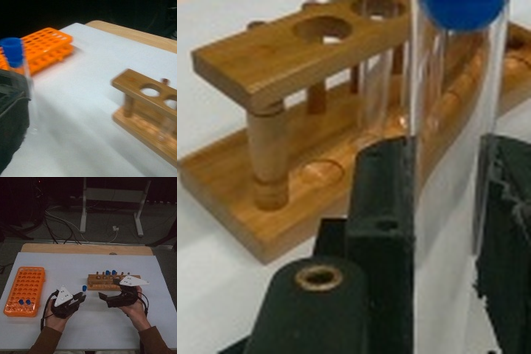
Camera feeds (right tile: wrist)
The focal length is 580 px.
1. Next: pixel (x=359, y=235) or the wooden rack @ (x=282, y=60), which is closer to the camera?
pixel (x=359, y=235)
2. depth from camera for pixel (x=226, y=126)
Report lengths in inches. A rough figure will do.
12 in
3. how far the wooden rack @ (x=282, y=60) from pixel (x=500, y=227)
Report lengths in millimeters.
133 mm
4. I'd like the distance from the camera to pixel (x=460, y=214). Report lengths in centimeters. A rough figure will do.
8 cm
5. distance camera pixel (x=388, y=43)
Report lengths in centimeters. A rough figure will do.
22 cm
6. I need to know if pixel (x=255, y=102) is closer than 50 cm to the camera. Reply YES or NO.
YES
